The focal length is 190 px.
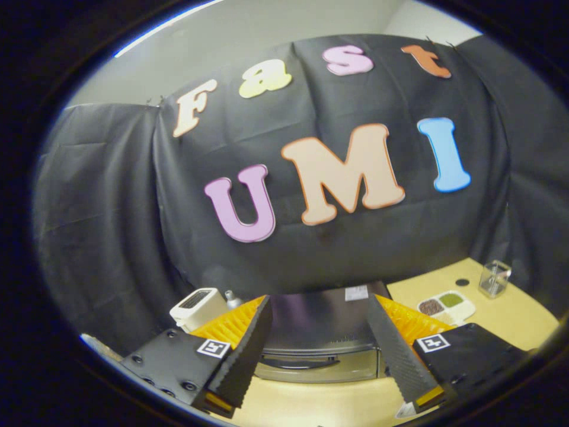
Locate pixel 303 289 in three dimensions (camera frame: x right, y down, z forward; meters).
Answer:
(0.063, 0.334, 0.696)

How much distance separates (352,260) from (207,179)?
656 millimetres

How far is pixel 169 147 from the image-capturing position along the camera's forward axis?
0.78 meters

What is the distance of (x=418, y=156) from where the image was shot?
0.51 m

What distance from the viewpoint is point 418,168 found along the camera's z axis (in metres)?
0.52

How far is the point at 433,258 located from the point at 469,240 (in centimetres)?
19.4

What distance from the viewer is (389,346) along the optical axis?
0.224 ft

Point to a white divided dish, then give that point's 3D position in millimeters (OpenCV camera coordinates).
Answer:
(447, 306), at (442, 303, 339)

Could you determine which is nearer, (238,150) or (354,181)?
(354,181)

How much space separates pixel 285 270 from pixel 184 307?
413mm

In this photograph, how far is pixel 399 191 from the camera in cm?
54.9

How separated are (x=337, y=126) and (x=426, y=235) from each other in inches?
21.15

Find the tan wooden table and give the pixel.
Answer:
(506,320)

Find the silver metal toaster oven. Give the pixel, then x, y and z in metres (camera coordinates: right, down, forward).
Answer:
(316,338), at (0.040, 0.229, 0.248)

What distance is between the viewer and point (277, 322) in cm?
32.2

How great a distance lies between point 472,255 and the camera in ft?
1.64

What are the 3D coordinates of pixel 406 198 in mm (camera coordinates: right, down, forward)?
(396, -60, 548)

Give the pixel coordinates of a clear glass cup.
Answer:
(494,278)

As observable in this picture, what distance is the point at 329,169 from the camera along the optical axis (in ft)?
1.94

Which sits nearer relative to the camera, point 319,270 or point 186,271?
point 319,270

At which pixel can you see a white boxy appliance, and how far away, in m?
[197, 306], 0.516 m
